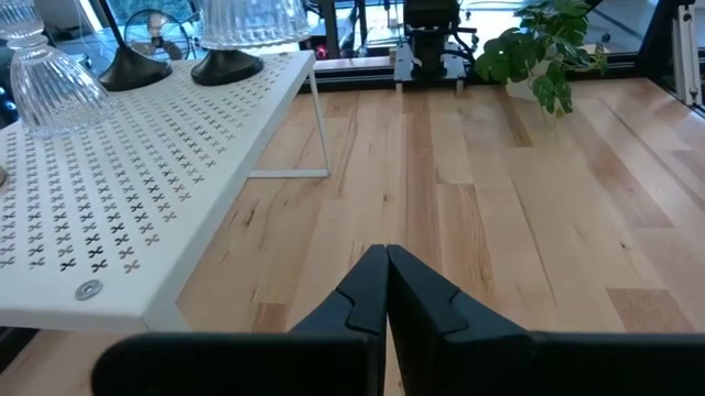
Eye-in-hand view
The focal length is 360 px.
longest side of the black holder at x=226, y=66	65 millimetres.
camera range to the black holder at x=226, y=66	329 millimetres.
